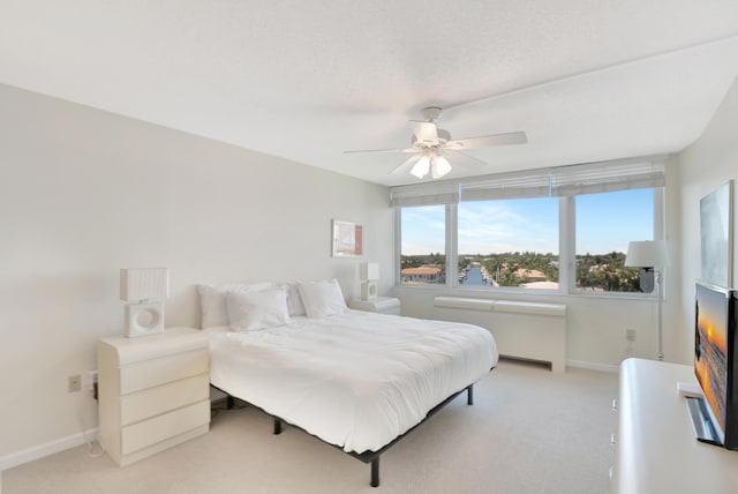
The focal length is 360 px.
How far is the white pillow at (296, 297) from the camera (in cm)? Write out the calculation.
Edges: (290, 282), (297, 316)
Real size ≈ 38.4 cm
Size in pixels = √((297 − 290)² + (316 − 282)²) = 35 px
Distance from the camera = focal length × real size / size in pixels = 360 × 38.4 / 35 = 395.0 cm
